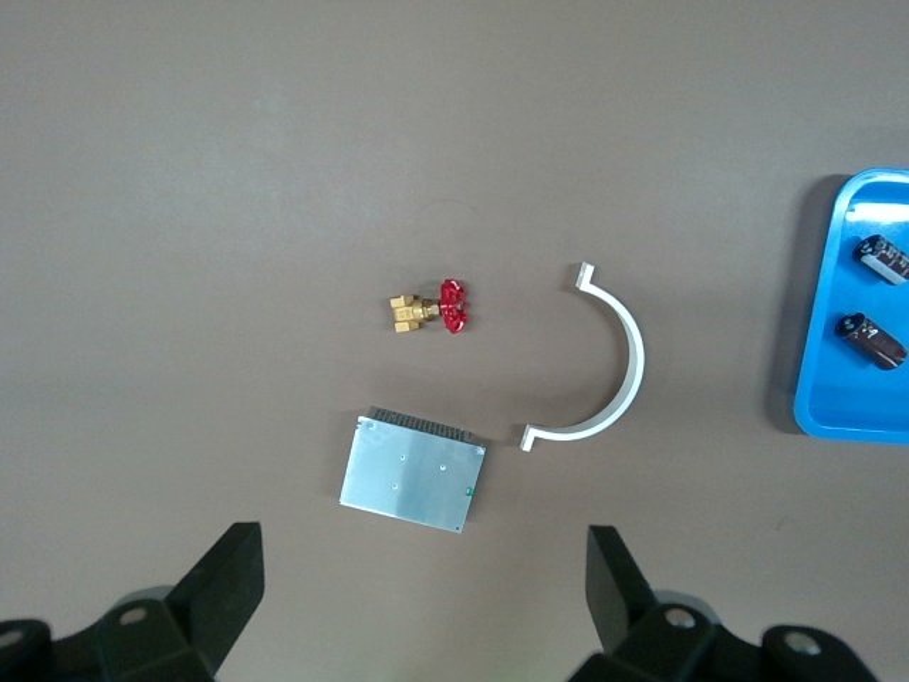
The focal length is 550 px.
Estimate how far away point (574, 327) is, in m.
0.562
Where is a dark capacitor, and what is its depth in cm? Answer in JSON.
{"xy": [875, 252], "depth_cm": 51.8}
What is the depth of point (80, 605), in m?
0.628
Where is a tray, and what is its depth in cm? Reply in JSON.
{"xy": [847, 398], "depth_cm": 57.1}
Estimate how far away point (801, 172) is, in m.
0.531
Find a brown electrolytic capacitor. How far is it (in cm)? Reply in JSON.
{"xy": [859, 330], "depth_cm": 53.2}
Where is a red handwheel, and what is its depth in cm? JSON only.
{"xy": [452, 299], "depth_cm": 51.5}
